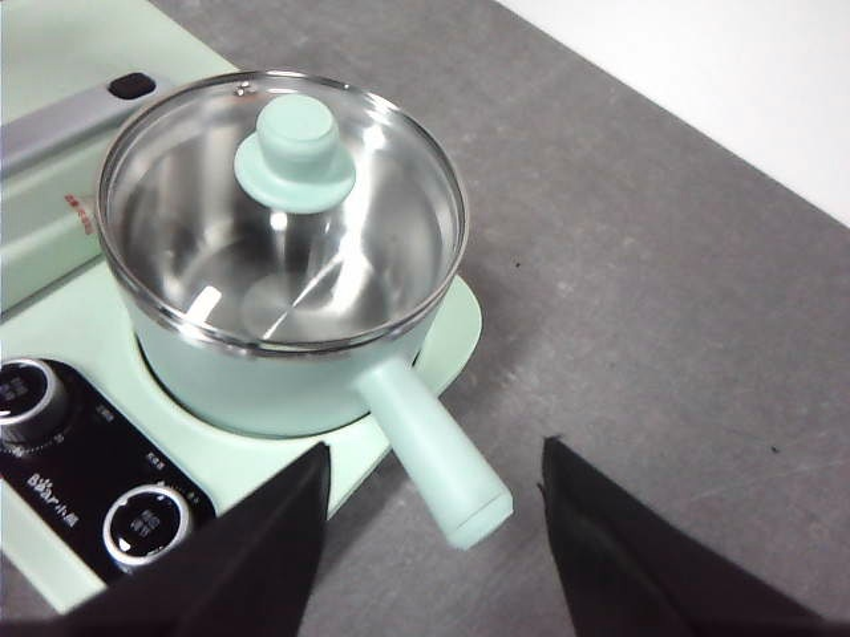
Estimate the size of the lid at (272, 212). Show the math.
Actual size ≈ 15.4 cm
Edges: (96, 212), (465, 212)
Size in the image = 465 - 96 = 369 px
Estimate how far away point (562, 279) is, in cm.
47.4
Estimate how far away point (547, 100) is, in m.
0.598
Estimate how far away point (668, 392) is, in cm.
43.7
